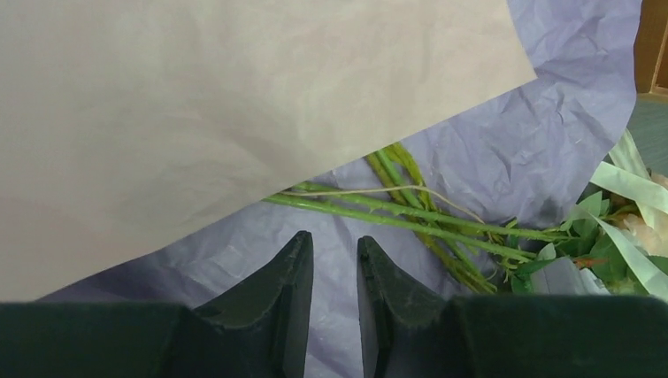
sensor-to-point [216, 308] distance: 7.7 cm
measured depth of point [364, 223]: 21.7 cm
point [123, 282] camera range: 15.3 cm
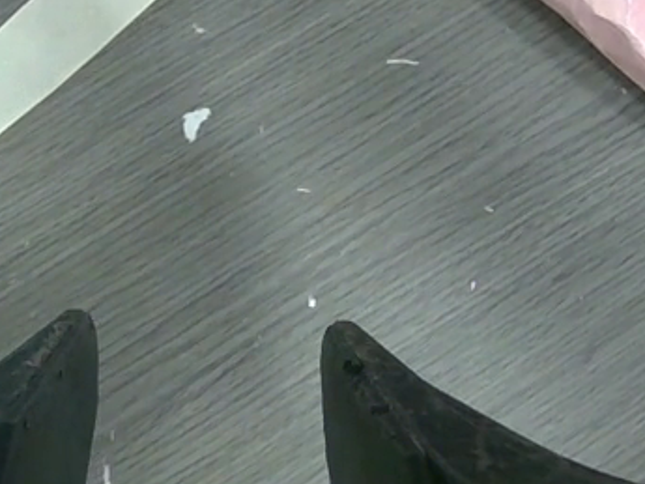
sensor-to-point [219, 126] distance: 23.5 cm
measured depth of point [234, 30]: 23.5 cm
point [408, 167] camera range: 24.7 cm
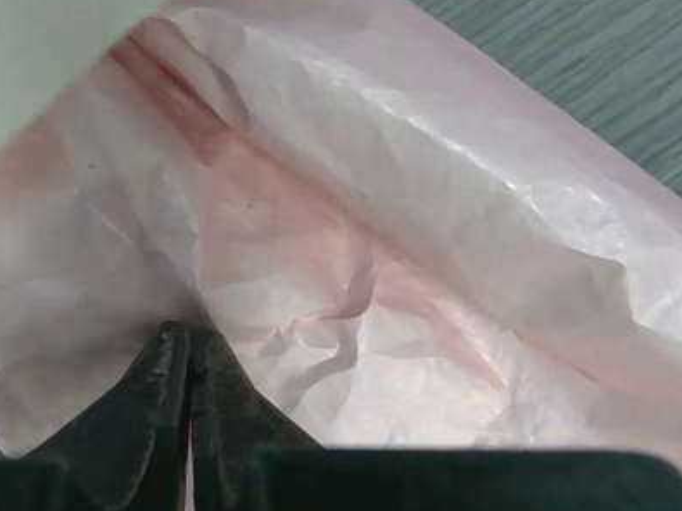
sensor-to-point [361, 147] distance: 14.3 cm
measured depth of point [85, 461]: 7.9 cm
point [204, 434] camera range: 9.2 cm
